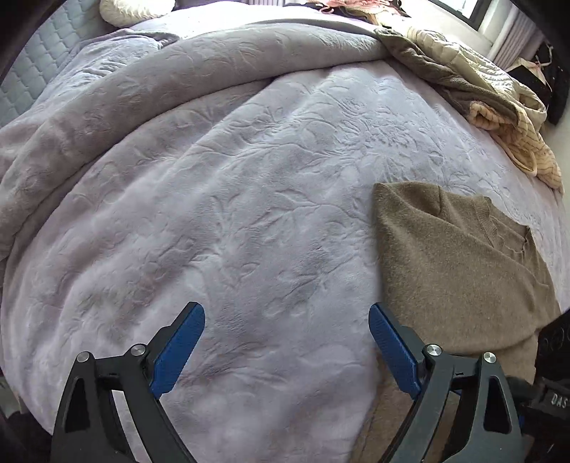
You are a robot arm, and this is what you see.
The z-distance from the camera to point 224,415 is 12 cm.
Point 375,204 has a depth from the camera of 19 cm.
Between point 371,359 and point 404,118, the one lying at greater depth is point 404,118.
The depth at point 263,315 is 16 cm.
